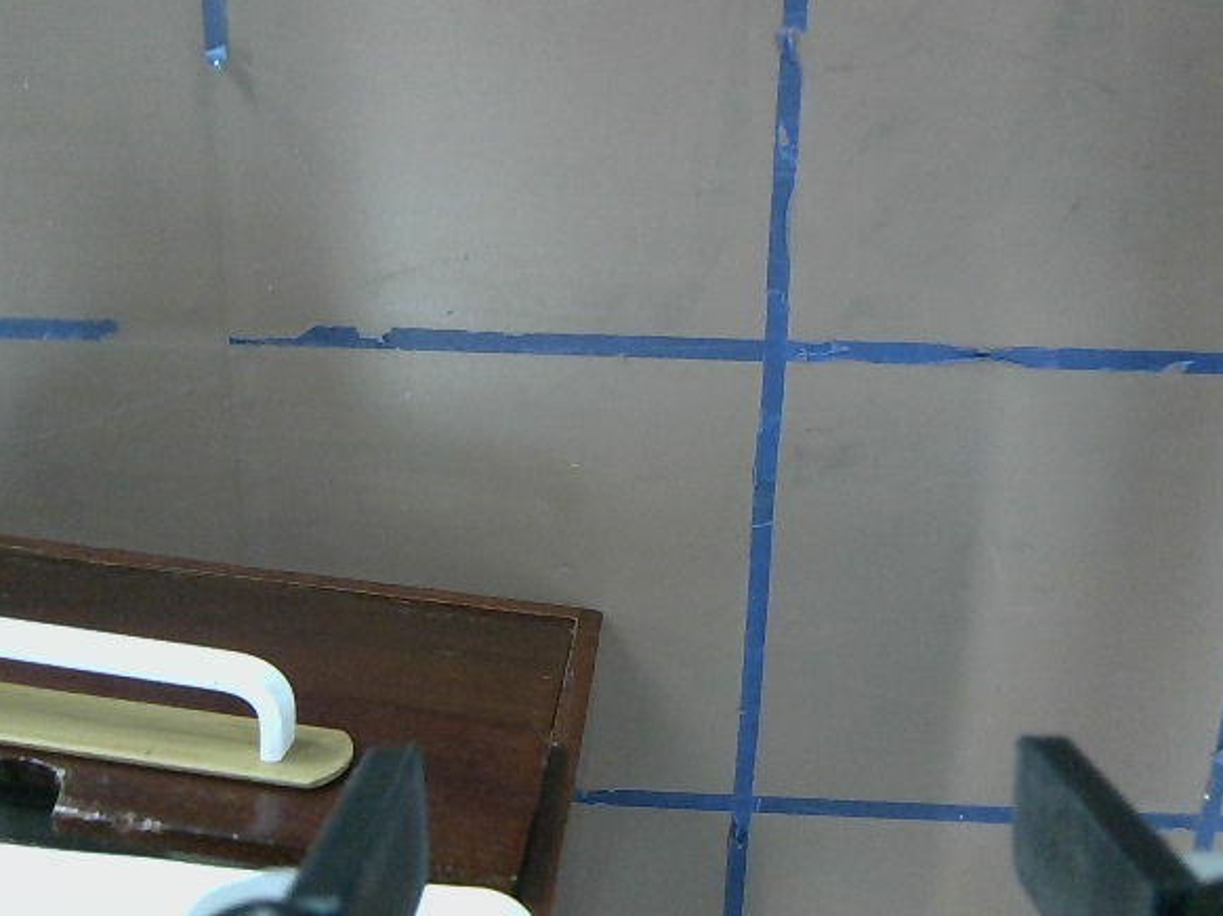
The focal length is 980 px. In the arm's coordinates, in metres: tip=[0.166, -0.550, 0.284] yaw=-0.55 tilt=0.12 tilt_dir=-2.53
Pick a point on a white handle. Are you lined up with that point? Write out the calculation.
White handle: at (244, 675)
Going straight down, the gripper lands at: (694, 399)
Gap right in the image: about -0.144 m
Gap up in the image: about -0.053 m
Image right, in the arm's axes = (cos(yaw), sin(yaw)) = (cos(-0.55), sin(-0.55)) = (0.853, -0.523)
Image up, in the arm's axes = (-sin(yaw), cos(yaw)) = (0.523, 0.853)
Move = gap right * image right + gap up * image up = -0.144 * (0.853, -0.523) + (-0.053) * (0.523, 0.853) = (-0.151, 0.030) m
Target = tip + move = (0.166, -0.550) + (-0.151, 0.030) = (0.015, -0.520) m
Distance to move = sqrt((-0.151)^2 + 0.030^2) = 0.154 m
Lined up (within 0.02 m)? 0.154 >= 0.02, so no
